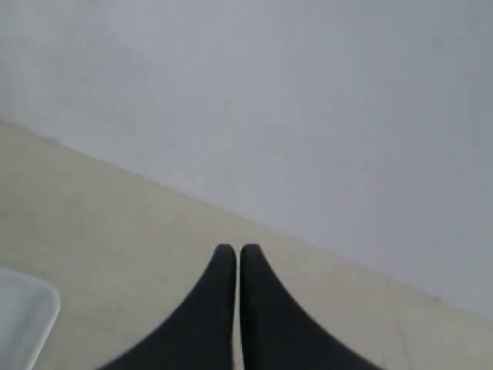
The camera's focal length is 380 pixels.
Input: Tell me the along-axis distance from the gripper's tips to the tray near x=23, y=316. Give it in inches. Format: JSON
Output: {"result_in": 8.0}
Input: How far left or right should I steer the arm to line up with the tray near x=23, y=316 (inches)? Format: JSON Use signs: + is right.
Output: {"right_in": -8.4}
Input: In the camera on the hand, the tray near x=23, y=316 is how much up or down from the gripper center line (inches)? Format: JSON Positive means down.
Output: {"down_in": 7.6}
